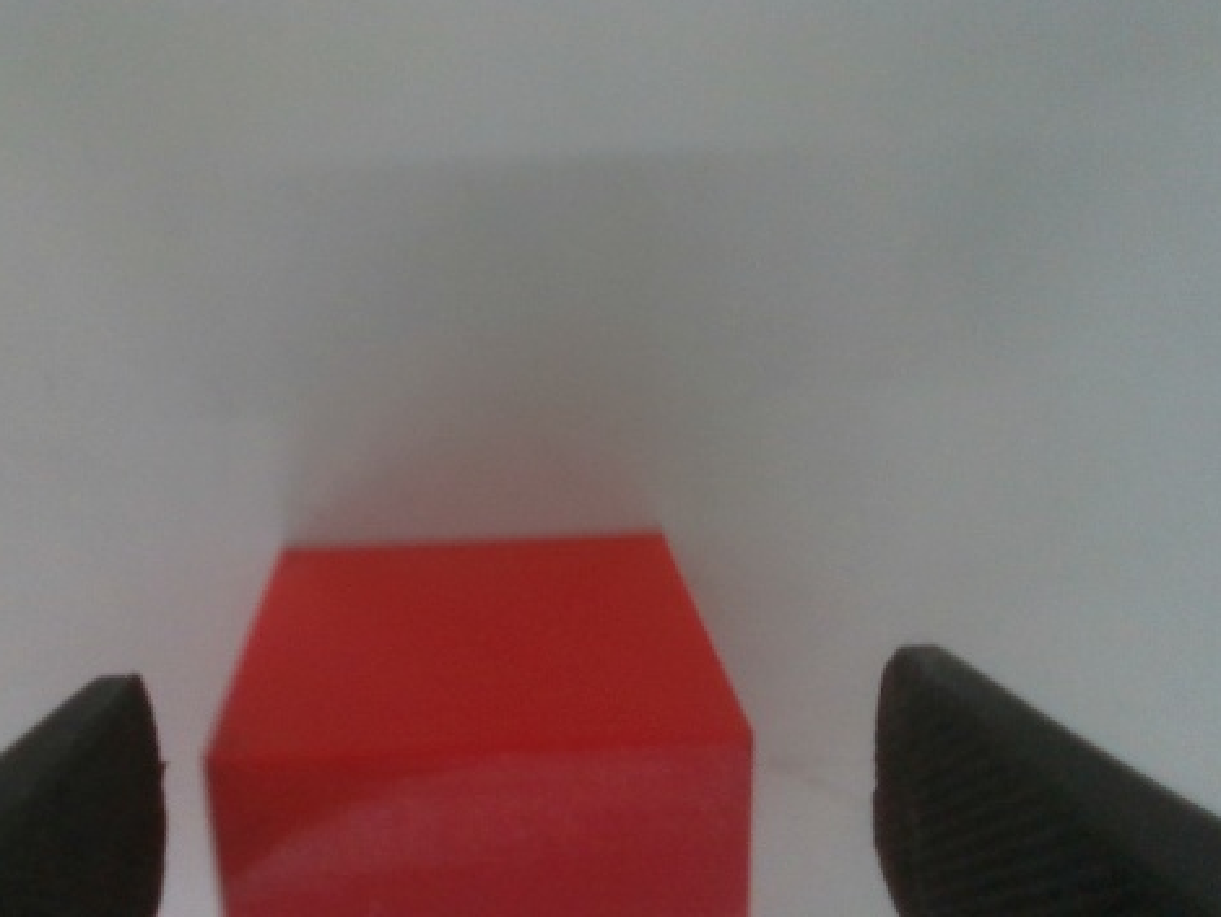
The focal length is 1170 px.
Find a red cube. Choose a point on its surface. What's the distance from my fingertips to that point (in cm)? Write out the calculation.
Where the fingertips would meet: at (545, 737), depth ≈ 11.9 cm
Red cube: at (476, 715), depth ≈ 11.4 cm
Forward = object depth − fingertip depth = 11.4 − 11.9 = -0.5 cm
Right of the fingertips ≈ -0.7 cm
Down from the fingertips ≈ -0.3 cm
Total distance = √(forward² + right² + down²) = √((-0.5)² + (-0.7)² + (-0.3)²) = 0.9 cm
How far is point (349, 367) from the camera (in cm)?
14.9
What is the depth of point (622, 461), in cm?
15.4
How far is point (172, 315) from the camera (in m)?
0.147
